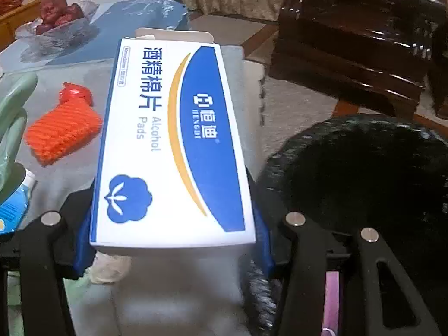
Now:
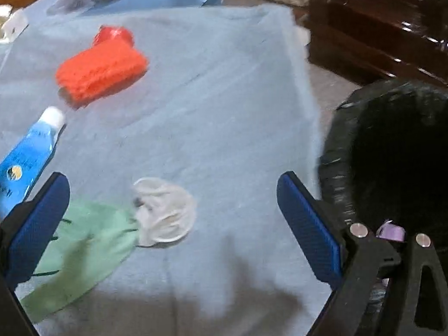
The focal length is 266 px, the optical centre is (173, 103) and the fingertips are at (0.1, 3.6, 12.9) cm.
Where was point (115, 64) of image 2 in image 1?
[75, 126]
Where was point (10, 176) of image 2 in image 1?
out of view
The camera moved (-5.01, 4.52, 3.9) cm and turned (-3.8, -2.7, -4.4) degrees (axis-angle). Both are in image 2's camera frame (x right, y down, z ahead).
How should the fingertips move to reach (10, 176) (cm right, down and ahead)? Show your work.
In image 1: out of view, so can't triangulate
Depth: about 21.8 cm
Right of the camera: about -16.0 cm
Down from the camera: about 7.1 cm
From the fingertips = (right, down, depth) - fingertips = (-16.0, 7.1, 21.8) - (0.1, 3.6, 12.9) = (-16.1, 3.5, 8.9) cm
If I closed now, would that point be between the fingertips? no
